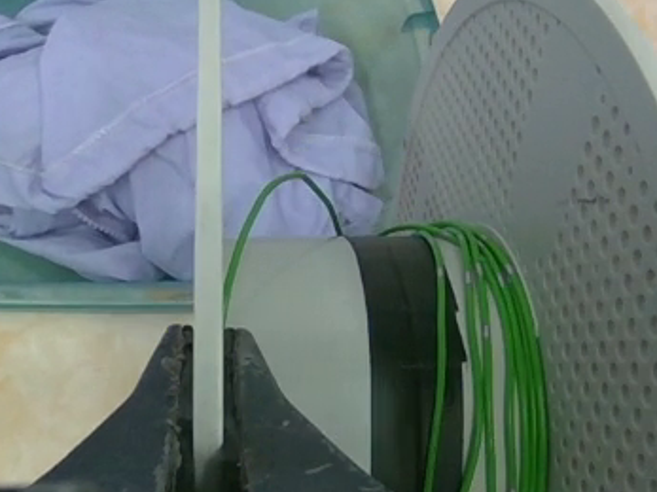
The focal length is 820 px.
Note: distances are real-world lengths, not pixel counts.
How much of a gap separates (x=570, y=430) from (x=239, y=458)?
7.7 cm

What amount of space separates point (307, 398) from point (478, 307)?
0.126ft

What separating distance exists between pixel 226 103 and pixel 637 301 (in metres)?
0.336

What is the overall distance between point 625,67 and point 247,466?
0.084 m

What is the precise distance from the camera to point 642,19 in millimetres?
596

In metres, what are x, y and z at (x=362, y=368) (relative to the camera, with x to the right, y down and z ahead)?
(0.006, 0.023, 0.155)

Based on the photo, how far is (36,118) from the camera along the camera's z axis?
1.378 ft

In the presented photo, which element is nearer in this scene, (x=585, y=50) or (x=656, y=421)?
(x=656, y=421)

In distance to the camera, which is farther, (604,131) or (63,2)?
(63,2)

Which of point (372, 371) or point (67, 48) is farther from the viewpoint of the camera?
point (67, 48)

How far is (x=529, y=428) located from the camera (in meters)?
0.152

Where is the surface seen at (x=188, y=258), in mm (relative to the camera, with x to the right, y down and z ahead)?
(-78, 7, 444)

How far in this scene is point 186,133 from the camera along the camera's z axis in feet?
1.408

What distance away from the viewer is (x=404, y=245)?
0.182m

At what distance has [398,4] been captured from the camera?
48.2 cm

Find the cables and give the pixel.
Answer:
[479,358]

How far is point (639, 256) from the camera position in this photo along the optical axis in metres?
0.126

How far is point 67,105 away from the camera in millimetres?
417
